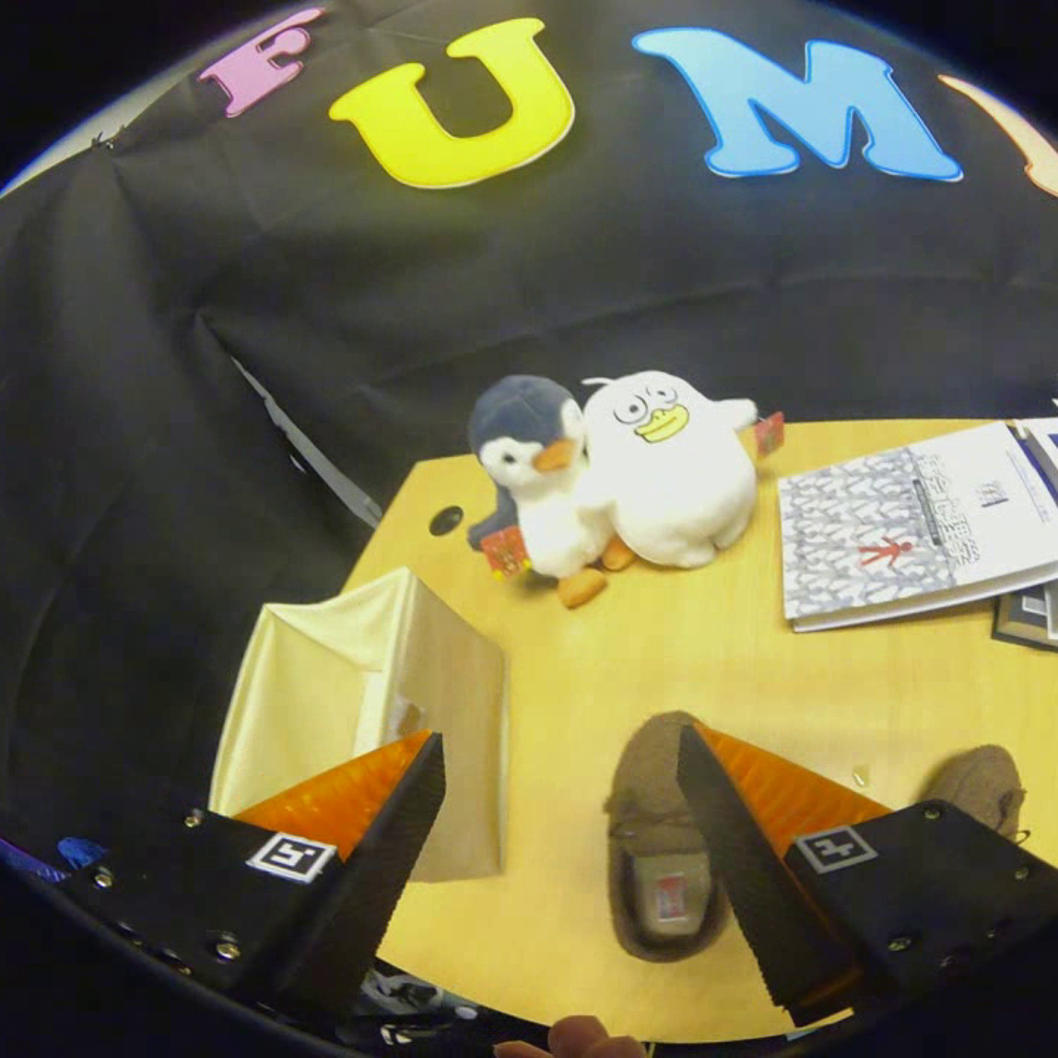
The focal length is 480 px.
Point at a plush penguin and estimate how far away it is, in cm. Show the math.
Pixel: (667, 482)
Edge pixels: (589, 463), (755, 475)
Apparent size = √((755 - 589)² + (475 - 463)²) = 166 px
Actual size ≈ 14.4 cm
Distance = focal length × actual size / apparent size = 480 × 14.4 / 166 = 41.6 cm
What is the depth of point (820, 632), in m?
0.359
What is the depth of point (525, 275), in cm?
51.0
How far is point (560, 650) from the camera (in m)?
0.443
